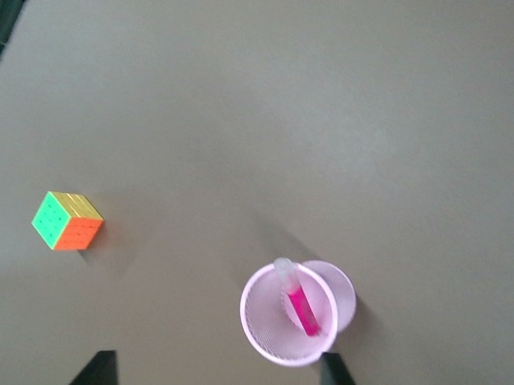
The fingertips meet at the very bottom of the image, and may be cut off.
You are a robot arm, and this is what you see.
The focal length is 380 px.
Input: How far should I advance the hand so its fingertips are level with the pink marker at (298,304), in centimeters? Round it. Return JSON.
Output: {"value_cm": 19}
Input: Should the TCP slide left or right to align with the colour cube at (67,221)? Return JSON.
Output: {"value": "left"}
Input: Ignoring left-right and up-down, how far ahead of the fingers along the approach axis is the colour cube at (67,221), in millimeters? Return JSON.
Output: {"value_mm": 346}
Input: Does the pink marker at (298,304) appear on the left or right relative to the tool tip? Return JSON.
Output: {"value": "right"}
